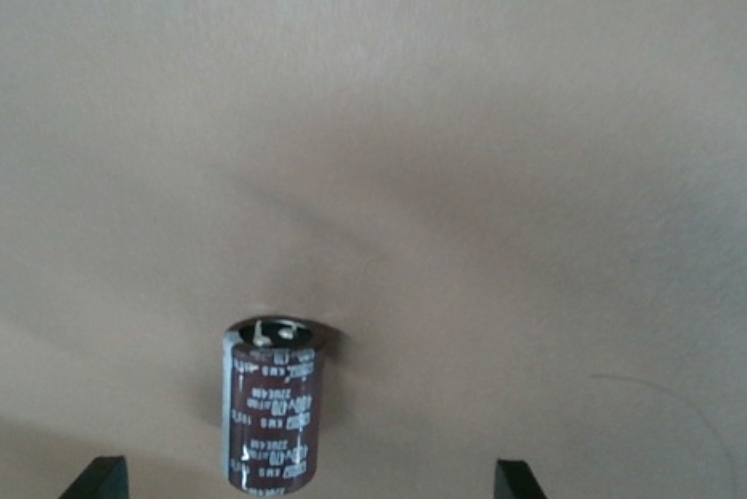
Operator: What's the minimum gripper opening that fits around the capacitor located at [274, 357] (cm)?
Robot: 2.7cm
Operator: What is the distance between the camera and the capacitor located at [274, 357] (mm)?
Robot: 171mm
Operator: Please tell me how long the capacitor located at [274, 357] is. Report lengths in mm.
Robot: 52mm
